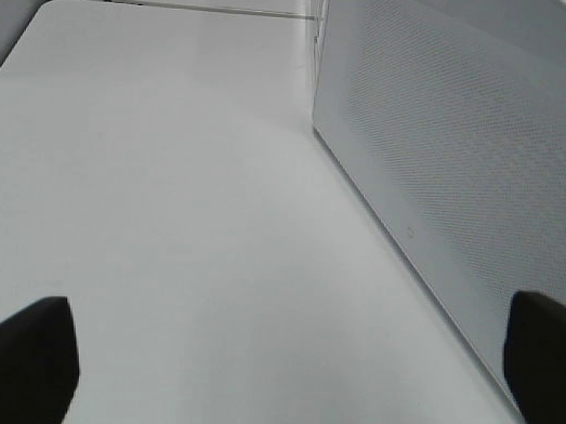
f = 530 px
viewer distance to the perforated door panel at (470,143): 33.4 cm.
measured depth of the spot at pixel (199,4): 68.6 cm.
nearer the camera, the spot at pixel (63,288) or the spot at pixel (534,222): The spot at pixel (534,222).
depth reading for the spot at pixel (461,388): 37.4 cm.
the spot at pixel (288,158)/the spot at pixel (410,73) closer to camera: The spot at pixel (410,73).
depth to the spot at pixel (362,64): 42.5 cm.
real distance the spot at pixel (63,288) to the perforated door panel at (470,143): 31.2 cm.
